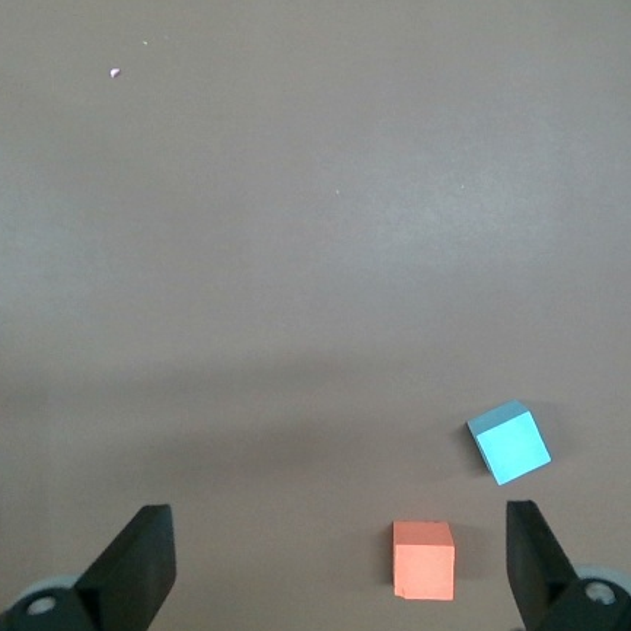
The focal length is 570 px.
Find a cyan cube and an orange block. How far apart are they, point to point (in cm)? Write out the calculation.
Cyan cube: at (507, 433), depth ≈ 58.1 cm
Orange block: at (423, 545), depth ≈ 59.1 cm
Difference in the image plane ≈ 14.8 cm
Depth difference = 59.1 − 58.1 = 1.0 cm
Total distance = √(difference in the image plane² + depth difference²) = √(14.8² + 1.0²) = 14.8 cm
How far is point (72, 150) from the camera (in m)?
0.608
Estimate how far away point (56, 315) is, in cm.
61.8
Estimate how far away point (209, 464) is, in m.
0.631
